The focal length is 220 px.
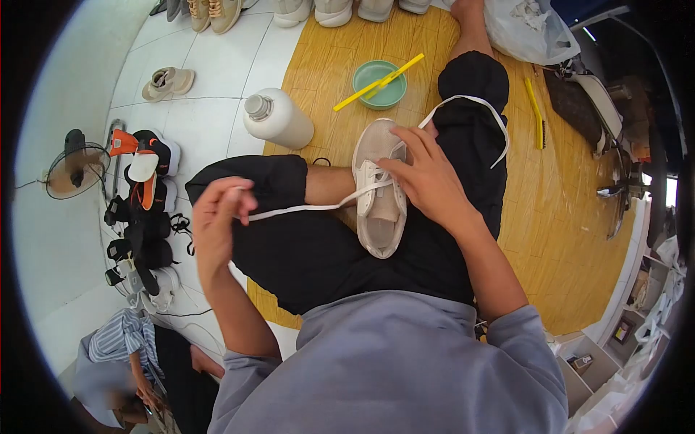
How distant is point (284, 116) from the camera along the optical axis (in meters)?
0.295

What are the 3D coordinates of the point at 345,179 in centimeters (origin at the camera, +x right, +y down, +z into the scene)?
(-1.4, -6.1, 42.7)

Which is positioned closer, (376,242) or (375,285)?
(375,285)

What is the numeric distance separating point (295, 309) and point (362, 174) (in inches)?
11.51

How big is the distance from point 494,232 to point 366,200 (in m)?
0.252

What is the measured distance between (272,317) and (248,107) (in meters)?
0.542

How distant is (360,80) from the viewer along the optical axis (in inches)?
16.38

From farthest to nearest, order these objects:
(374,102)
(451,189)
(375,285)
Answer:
(374,102) > (375,285) > (451,189)

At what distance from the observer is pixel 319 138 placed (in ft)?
1.586

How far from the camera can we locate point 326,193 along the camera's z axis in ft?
1.346

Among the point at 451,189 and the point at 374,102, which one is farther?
the point at 374,102

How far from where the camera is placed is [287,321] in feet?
1.813

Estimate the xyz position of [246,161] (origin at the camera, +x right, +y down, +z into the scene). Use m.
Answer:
(-0.191, -0.089, 0.359)

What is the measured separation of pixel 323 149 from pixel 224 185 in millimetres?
286

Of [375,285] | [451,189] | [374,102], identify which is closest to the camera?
[451,189]

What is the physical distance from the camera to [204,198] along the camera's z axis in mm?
230

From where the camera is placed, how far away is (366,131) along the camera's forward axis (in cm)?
38.5

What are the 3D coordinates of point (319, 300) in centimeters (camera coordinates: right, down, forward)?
(-6.3, 16.8, 38.9)

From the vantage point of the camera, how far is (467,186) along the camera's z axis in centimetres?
35.2

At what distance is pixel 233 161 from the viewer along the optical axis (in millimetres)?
358

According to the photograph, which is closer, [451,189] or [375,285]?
[451,189]

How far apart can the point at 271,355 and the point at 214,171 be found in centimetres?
35.6

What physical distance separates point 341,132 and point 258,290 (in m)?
0.467
